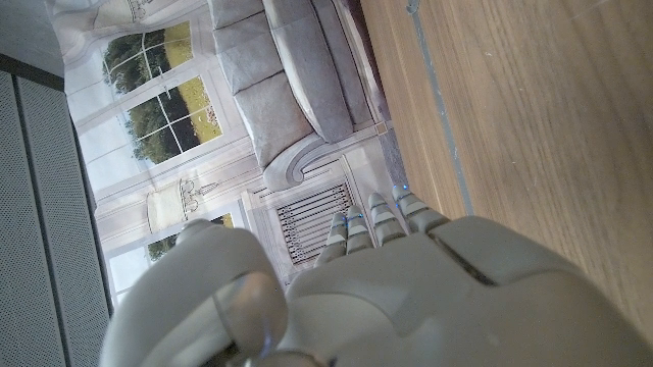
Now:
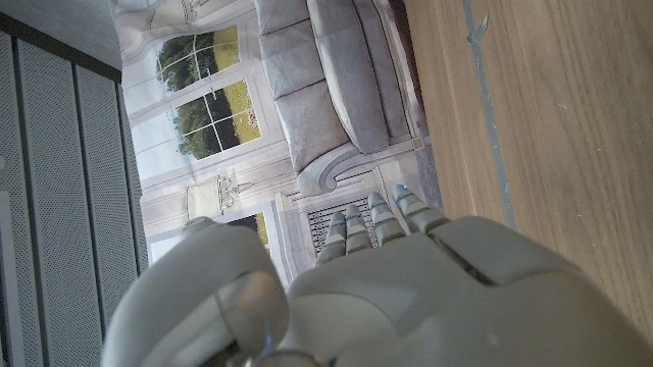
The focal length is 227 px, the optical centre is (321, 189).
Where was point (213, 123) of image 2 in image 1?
[170, 124]
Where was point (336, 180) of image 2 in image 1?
[303, 173]
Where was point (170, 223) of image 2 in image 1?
[130, 235]
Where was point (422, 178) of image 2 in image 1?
[388, 162]
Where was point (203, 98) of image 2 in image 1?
[156, 98]
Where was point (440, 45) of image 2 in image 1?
[389, 24]
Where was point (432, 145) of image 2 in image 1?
[394, 129]
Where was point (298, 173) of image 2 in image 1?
[264, 169]
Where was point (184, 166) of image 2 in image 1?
[141, 173]
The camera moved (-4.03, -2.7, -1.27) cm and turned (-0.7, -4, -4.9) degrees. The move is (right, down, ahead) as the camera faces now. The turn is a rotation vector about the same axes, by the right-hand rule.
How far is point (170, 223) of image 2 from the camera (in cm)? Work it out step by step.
Same point in image 1: (130, 235)
Lens distortion: small
With the camera's turn undone = (130, 235) rotated by (0.7, 4, 4.9) degrees = (153, 215)
Shift in x = 153 - 170 = -17 px
Pixels from centre = 153 - 321 = -168 px
Depth = (focal length * move right - pixels from centre * move ahead) / shift = (227 * (-4.03) - (-168) * (-1.27)) / (-17) = (-914.81 - 213.36) / (-17) = -1128.17 / (-17) = 66.4 cm
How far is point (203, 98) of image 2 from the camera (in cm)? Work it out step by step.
Same point in image 1: (156, 98)
Lens distortion: small, but non-square pixels can throw off triangulation
Estimated depth: about 64.0 cm
